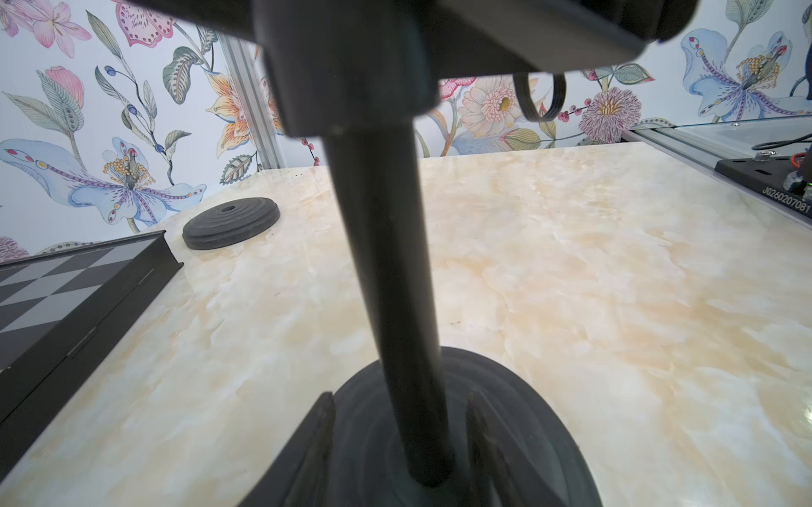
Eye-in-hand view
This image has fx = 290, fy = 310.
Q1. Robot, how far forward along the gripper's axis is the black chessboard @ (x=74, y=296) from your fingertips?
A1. That'd be 101 mm.

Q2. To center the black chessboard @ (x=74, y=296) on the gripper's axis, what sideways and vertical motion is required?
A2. Shift 229 mm left and 31 mm down.

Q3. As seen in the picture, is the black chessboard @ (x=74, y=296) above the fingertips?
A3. Yes.

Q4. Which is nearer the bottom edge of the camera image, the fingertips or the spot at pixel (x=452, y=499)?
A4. The spot at pixel (x=452, y=499) is nearer the bottom of the camera image than the fingertips.

